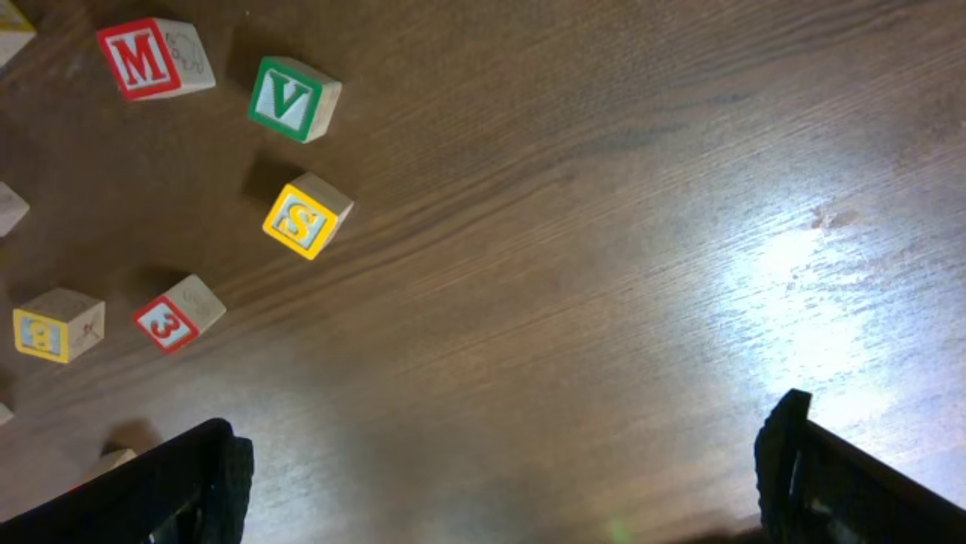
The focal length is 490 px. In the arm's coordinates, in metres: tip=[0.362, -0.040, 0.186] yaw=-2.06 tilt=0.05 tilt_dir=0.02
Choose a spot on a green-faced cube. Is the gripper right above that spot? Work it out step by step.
Green-faced cube: pixel (296, 92)
Going straight down, the gripper lands at: (489, 202)
Offset right in the image ≈ -0.090 m
Offset up in the image ≈ 0.060 m
Image right, in the arm's axes = (cos(yaw), sin(yaw)) = (cos(-2.06), sin(-2.06)) = (-0.470, -0.883)
Image up, in the arm's axes = (-sin(yaw), cos(yaw)) = (0.883, -0.470)
Move = offset right * image right + offset up * image up = -0.090 * (-0.470, -0.883) + 0.060 * (0.883, -0.470) = (0.095, 0.051) m
Target = tip + move = (0.362, -0.040) + (0.095, 0.051) = (0.457, 0.011) m
Distance to move = sqrt(0.095^2 + 0.051^2) = 0.108 m
Lined up (within 0.02 m)? 0.108 >= 0.02, so no
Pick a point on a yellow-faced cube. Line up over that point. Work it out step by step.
Yellow-faced cube: pixel (310, 210)
Going straight down, the gripper lands at: (489, 202)
Offset right in the image ≈ -0.091 m
Offset up in the image ≈ 0.003 m
Image right, in the arm's axes = (cos(yaw), sin(yaw)) = (cos(-2.06), sin(-2.06)) = (-0.470, -0.883)
Image up, in the arm's axes = (-sin(yaw), cos(yaw)) = (0.883, -0.470)
Move = offset right * image right + offset up * image up = -0.091 * (-0.470, -0.883) + 0.003 * (0.883, -0.470) = (0.045, 0.079) m
Target = tip + move = (0.362, -0.040) + (0.045, 0.079) = (0.407, 0.039) m
Distance to move = sqrt(0.045^2 + 0.079^2) = 0.091 m
Lined up to begin with (within 0.02 m)? 0.091 >= 0.02, so no
